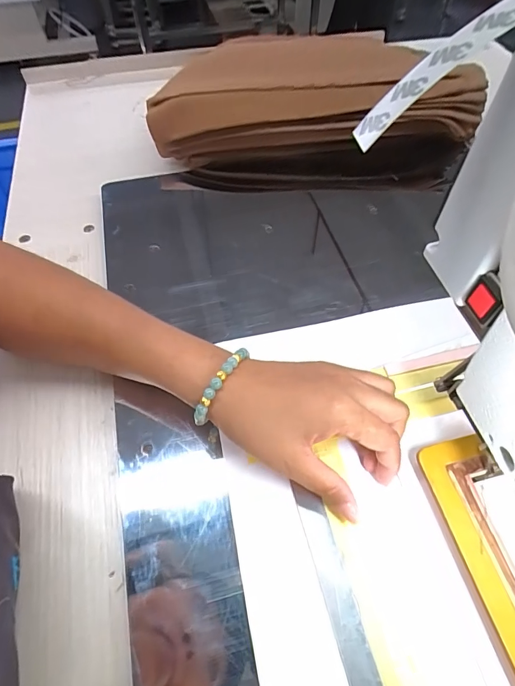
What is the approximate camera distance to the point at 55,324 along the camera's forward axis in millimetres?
279

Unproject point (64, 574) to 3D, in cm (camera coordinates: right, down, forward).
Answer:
(-13.1, 15.7, 27.0)

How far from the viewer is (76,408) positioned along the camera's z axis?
0.32m

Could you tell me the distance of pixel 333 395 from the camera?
0.24 meters

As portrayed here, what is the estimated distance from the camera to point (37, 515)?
0.29 metres

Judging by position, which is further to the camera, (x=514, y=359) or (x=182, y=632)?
(x=182, y=632)

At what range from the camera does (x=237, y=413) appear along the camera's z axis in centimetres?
25.3

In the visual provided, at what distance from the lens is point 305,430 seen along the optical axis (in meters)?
0.25

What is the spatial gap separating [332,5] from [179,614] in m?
2.47

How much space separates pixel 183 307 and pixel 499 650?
13.01 inches

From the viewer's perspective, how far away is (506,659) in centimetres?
22.1

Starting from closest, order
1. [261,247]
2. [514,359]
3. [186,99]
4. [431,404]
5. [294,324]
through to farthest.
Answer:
[514,359] < [431,404] < [294,324] < [261,247] < [186,99]

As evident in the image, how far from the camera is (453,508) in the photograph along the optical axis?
258 millimetres

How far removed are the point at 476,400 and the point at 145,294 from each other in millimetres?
293

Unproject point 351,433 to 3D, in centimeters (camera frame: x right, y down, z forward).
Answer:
(5.8, 5.6, 24.7)

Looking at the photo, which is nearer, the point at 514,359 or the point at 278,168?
the point at 514,359

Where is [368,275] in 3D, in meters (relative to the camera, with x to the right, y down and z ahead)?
(0.109, -0.067, 0.393)

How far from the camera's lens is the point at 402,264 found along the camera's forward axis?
392mm

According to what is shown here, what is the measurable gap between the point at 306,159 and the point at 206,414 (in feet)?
1.21

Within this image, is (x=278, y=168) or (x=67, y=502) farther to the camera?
(x=278, y=168)

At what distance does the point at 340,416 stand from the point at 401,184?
416 millimetres

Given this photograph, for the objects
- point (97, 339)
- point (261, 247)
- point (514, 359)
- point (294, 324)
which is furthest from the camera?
point (261, 247)

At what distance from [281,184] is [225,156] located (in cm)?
8.0
